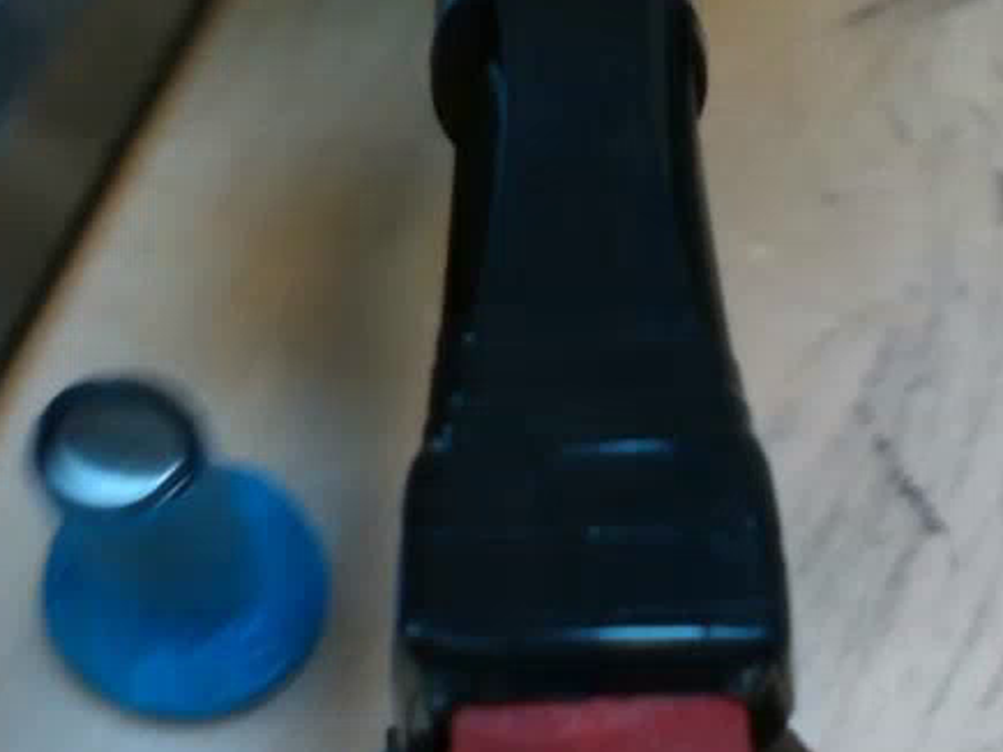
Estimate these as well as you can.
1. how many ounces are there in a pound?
there are 16 ounces in a pound.
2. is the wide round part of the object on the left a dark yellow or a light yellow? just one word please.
blue
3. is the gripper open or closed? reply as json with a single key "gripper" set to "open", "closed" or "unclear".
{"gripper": "unclear"}
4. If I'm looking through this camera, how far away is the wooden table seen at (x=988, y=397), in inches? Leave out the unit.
11.6
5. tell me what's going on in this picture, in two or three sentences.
it's a blurry close view looking down at a light wooden surface with some dark scuffs on the right. a long black part with a red piece at the bottom runs down the middle, probably part of the gripper. to its left is a round blue object with a shiny, dark silvery top.
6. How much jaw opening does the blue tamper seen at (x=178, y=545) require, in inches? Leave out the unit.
1.9
